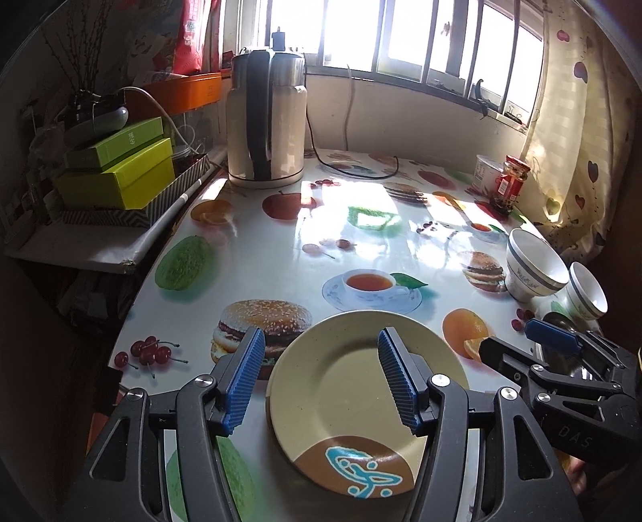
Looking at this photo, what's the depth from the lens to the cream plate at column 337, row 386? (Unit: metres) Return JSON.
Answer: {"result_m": 0.165}
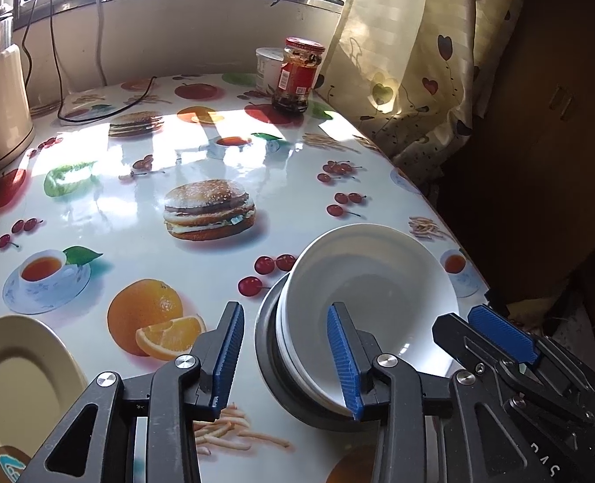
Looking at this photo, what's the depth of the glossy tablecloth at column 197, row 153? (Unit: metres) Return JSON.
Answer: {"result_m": 0.309}
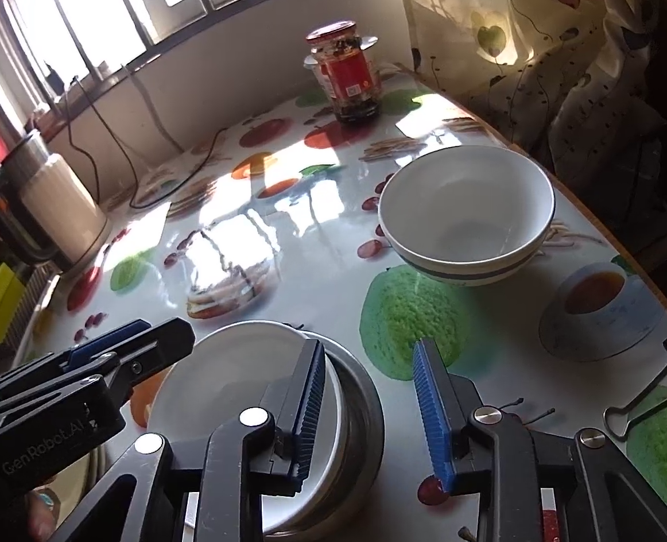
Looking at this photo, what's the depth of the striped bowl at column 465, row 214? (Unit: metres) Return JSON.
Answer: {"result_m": 0.239}
